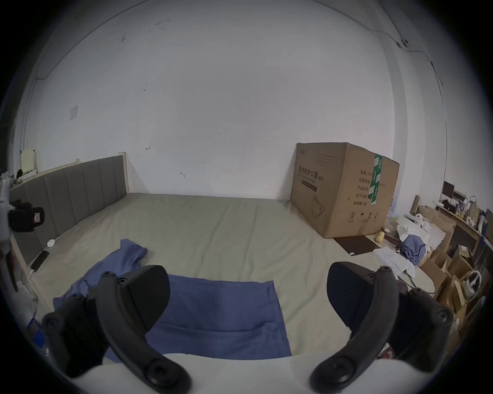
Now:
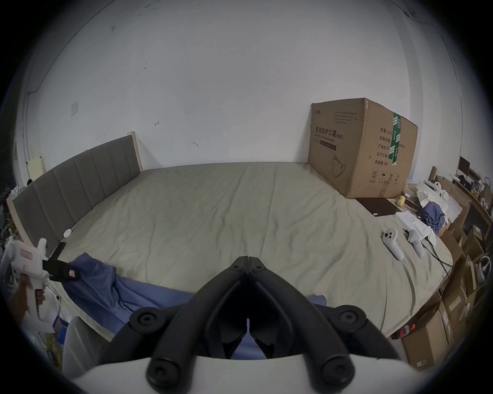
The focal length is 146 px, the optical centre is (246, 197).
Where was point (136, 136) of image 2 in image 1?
[127, 157]
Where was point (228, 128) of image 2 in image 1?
[215, 162]
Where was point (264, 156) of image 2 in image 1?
[247, 192]
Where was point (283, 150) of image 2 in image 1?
[266, 187]
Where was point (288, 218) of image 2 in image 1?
[265, 259]
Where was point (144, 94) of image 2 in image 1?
[139, 115]
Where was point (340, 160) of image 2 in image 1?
[320, 201]
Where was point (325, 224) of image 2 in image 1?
[300, 266]
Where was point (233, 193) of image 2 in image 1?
[213, 231]
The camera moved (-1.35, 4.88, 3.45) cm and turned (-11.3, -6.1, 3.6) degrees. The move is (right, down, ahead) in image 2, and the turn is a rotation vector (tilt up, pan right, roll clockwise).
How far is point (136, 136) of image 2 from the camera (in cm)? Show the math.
Match in image 1: (127, 157)
Lens distortion: too large to triangulate
Depth by eye: about 100.6 cm
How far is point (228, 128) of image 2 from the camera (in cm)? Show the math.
Match in image 1: (215, 162)
Lens distortion: too large to triangulate
Depth by eye: about 102.8 cm
